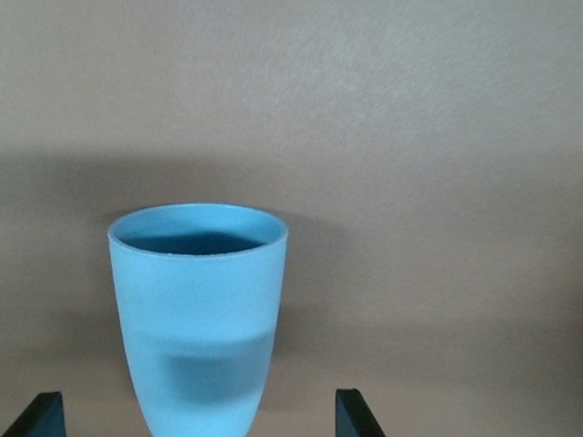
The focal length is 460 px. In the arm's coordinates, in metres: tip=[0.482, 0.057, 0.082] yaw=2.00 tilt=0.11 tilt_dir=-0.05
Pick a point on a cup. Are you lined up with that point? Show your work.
Cup: at (198, 267)
Going straight down, the gripper lands at: (210, 350)
Offset right in the image ≈ -0.004 m
Offset up in the image ≈ 0.040 m
Image right, in the arm's axes = (cos(yaw), sin(yaw)) = (cos(2.00), sin(2.00)) = (-0.416, 0.909)
Image up, in the arm's axes = (-sin(yaw), cos(yaw)) = (-0.909, -0.416)
Move = offset right × image right + offset up × image up = -0.004 × (-0.416, 0.909) + 0.040 × (-0.909, -0.416) = (-0.035, -0.020) m
Goal = tip + move = (0.482, 0.057) + (-0.035, -0.020) = (0.447, 0.037) m
Distance to move = √((-0.035)² + (-0.020)²) = 0.040 m
Lined up (within 0.02 m)? 0.040 ≥ 0.02, so no
